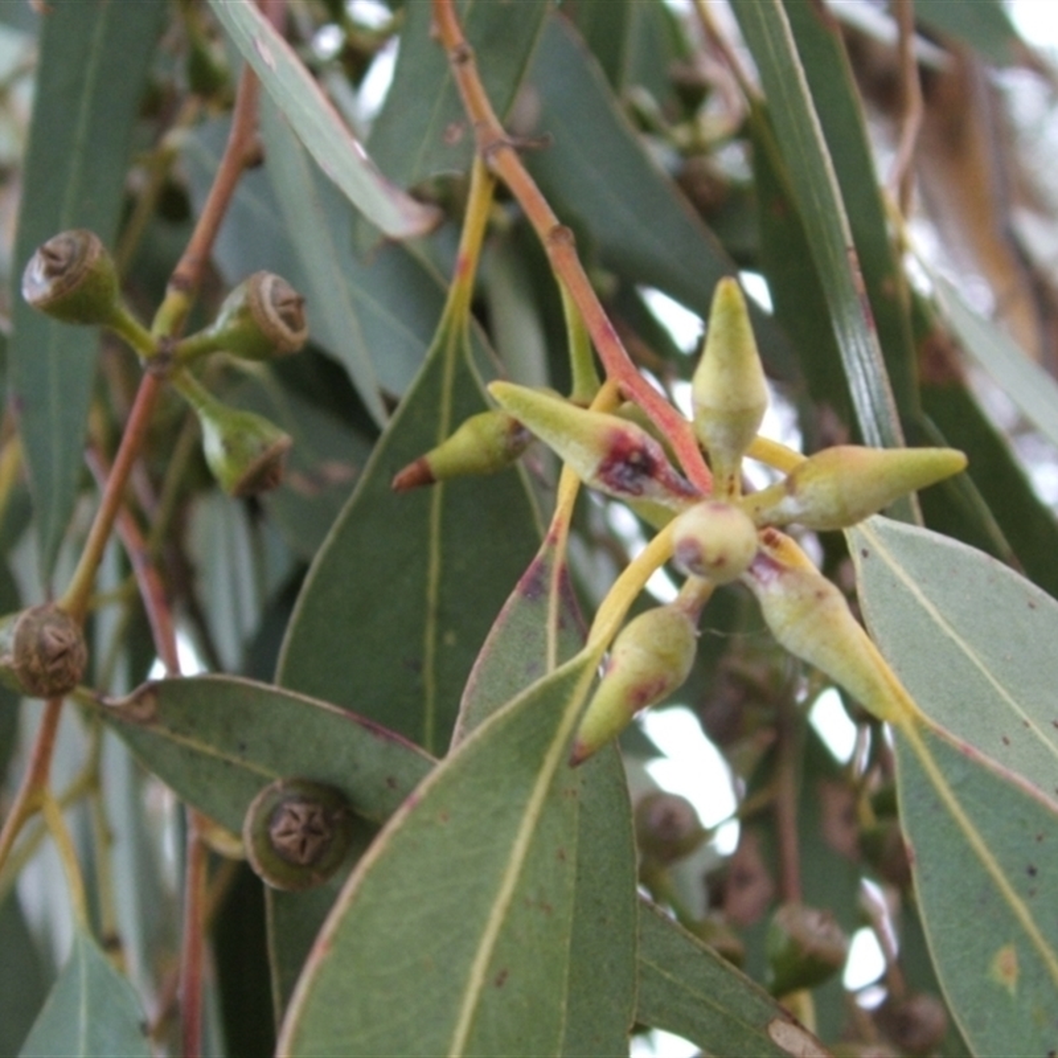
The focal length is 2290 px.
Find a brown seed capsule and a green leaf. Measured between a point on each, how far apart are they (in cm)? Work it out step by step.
Brown seed capsule: pixel (298, 833), depth ~ 15.8 cm
Green leaf: pixel (411, 568), depth ~ 17.6 cm
Difference in the image plane ~ 1.9 cm
Depth difference = 17.6 - 15.8 = 1.8 cm
Distance = sqrt(difference in the image plane**2 + depth difference**2) = sqrt(1.9**2 + 1.8**2) = 2.6 cm
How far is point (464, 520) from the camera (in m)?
0.178
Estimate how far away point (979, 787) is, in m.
0.135
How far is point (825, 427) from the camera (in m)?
0.202
